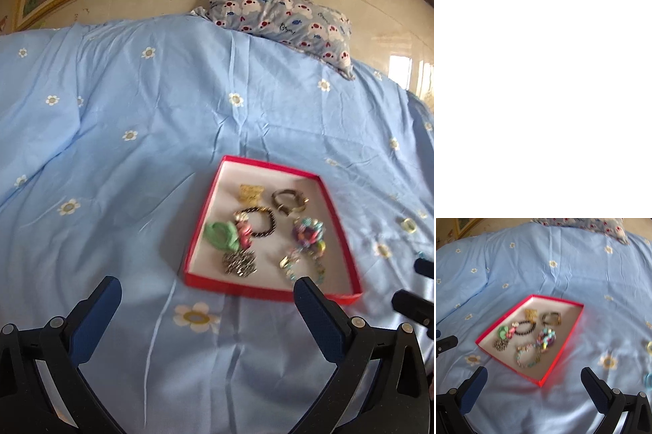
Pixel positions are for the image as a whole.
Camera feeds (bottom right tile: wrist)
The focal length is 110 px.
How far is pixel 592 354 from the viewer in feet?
0.749

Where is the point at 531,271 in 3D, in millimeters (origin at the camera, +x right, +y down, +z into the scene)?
(-64, -313, 586)

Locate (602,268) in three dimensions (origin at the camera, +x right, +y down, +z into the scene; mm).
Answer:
(297, -291, 451)

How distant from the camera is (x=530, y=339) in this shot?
0.286m

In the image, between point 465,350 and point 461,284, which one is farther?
point 461,284

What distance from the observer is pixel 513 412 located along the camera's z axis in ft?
0.452

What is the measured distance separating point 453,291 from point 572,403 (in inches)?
33.49

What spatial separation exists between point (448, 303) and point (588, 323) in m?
0.767

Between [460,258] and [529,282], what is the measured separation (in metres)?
0.657

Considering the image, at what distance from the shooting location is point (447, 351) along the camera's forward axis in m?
0.259

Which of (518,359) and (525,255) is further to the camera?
(525,255)

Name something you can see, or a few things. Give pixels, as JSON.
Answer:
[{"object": "blue ring", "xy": [649, 381]}]

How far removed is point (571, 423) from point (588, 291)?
479 millimetres

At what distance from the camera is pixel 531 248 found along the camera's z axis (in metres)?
0.537

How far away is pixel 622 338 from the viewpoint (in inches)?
9.75

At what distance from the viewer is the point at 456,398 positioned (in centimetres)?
4.5

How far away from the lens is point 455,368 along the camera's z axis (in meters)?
0.199

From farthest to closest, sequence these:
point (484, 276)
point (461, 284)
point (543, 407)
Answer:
point (484, 276) → point (461, 284) → point (543, 407)
